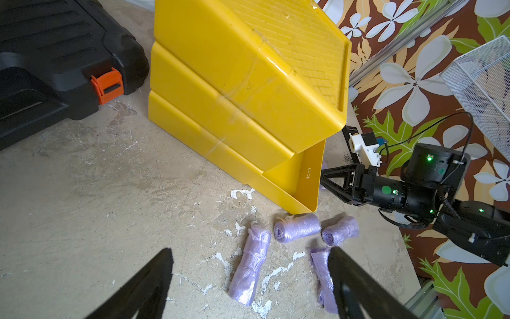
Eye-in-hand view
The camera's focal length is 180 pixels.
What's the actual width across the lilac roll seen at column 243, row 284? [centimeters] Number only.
3.4
